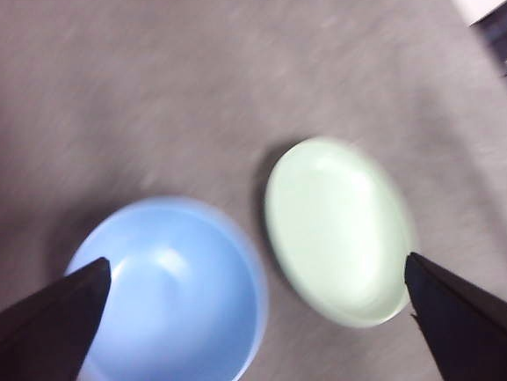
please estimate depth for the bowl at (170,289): The estimated depth of the bowl at (170,289) from the camera is 0.318 m.
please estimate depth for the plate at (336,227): The estimated depth of the plate at (336,227) from the camera is 0.438 m.
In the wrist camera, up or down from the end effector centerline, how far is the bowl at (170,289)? In the gripper's frame, the bowl at (170,289) sits relative to its pointing line, up or down, at 0.129 m down.
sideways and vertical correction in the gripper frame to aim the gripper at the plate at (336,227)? The in-plane displacement from the gripper axis to the plate at (336,227) amounts to 0.084 m to the right and 0.141 m down.
